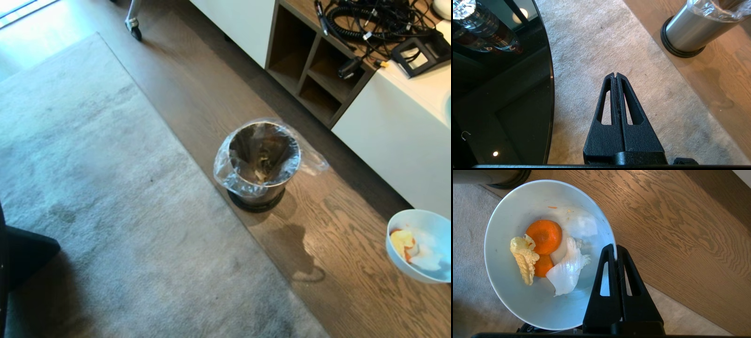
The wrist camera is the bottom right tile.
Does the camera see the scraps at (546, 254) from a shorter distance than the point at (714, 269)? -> Yes
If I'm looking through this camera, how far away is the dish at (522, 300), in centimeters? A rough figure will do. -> 14 centimeters
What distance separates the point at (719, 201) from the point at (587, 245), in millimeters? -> 644 millimeters
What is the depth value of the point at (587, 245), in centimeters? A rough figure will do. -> 16 centimeters
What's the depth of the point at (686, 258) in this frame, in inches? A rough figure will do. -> 26 inches
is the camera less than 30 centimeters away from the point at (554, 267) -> Yes
